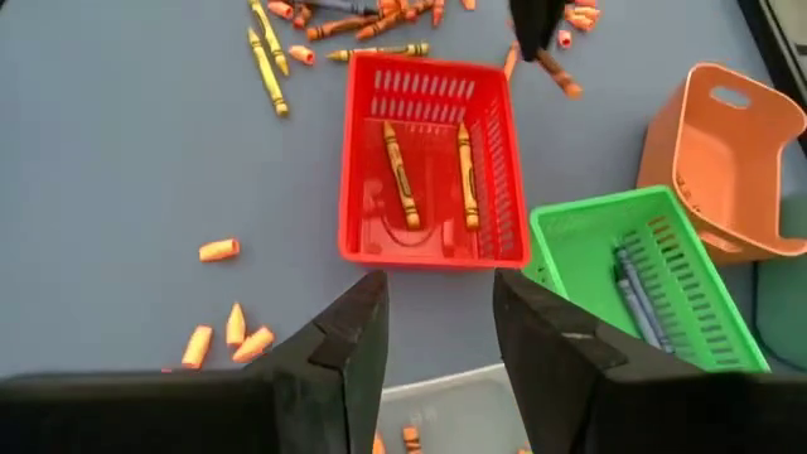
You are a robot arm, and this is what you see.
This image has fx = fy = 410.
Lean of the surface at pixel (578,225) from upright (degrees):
11
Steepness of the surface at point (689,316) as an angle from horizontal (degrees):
79
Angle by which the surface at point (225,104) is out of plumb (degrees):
90
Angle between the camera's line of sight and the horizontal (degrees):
65
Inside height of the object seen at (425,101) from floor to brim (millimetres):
54
